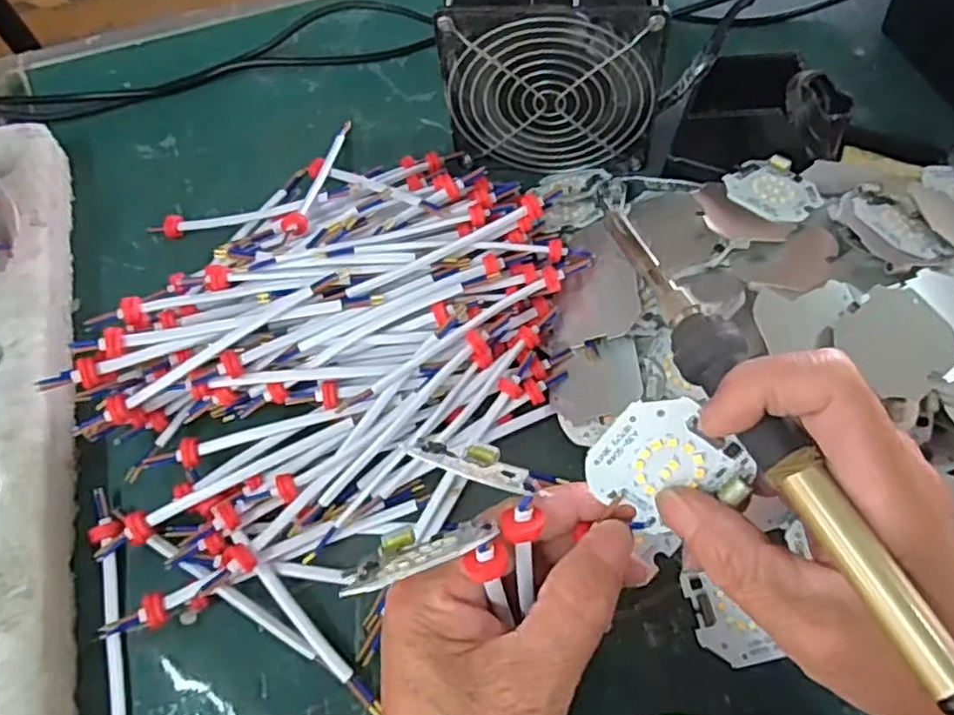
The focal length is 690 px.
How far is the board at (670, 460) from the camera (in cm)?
22.3
